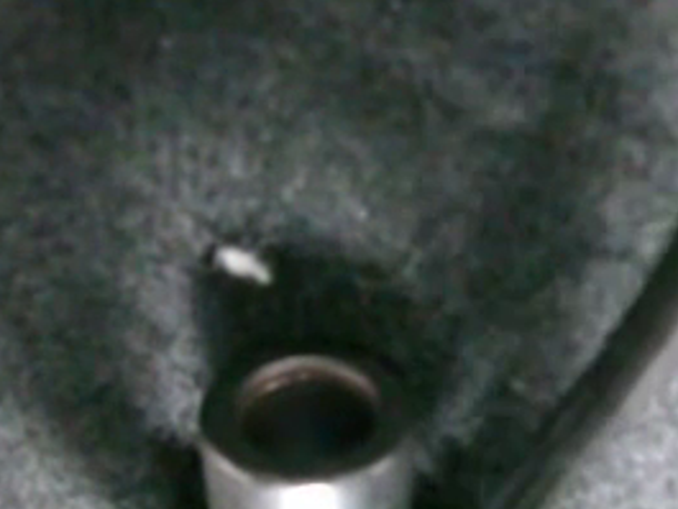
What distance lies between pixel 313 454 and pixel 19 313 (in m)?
0.04

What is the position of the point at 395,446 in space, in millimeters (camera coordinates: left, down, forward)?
(-5, 17, 104)

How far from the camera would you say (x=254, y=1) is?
107mm

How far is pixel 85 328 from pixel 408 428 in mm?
44

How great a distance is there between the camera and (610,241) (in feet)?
0.38

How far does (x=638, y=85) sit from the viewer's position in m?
0.10

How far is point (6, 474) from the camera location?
5.78 inches

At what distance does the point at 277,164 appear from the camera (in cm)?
11.5

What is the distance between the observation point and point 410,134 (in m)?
0.11

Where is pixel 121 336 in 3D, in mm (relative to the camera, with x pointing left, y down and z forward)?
(25, 9, 131)

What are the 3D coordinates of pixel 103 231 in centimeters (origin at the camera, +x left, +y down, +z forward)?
(2.5, -0.2, 12.4)

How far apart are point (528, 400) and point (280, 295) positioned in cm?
3.0

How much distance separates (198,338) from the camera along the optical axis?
0.424 feet

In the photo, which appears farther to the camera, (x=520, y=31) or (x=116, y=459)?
(x=116, y=459)

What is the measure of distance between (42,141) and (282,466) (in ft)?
0.14

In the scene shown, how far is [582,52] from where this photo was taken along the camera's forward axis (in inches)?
4.08

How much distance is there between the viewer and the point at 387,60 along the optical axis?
4.24 inches

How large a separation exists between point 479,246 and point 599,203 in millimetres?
13

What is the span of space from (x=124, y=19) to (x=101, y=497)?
0.06 m
